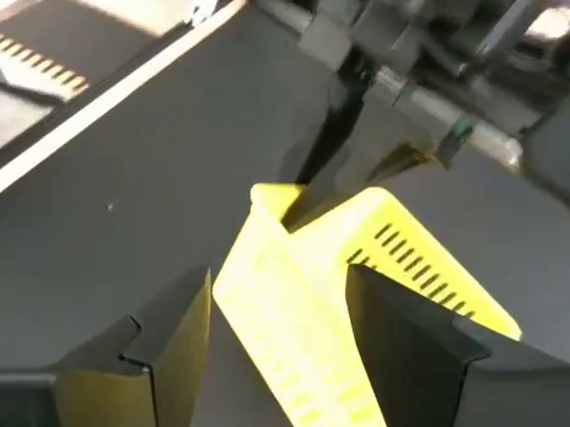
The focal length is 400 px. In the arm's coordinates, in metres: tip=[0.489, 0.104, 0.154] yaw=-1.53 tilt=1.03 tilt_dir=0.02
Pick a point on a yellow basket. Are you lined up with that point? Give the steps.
Yellow basket: at (281, 277)
Going straight down, the gripper lands at: (260, 419)
Error right in the image ≈ 0.003 m
Error up in the image ≈ 0.027 m
Image right, in the arm's axes = (cos(yaw), sin(yaw)) = (cos(-1.53), sin(-1.53)) = (0.041, -0.999)
Image up, in the arm's axes = (-sin(yaw), cos(yaw)) = (0.999, 0.041)
Move = error right × image right + error up × image up = 0.003 × (0.041, -0.999) + 0.027 × (0.999, 0.041) = (0.027, -0.002) m
Target = tip + move = (0.489, 0.104) + (0.027, -0.002) = (0.516, 0.102) m
Length of the move = √(0.027² + (-0.002)²) = 0.027 m
Lined up (within 0.02 m)? 0.027 ≥ 0.02, so no
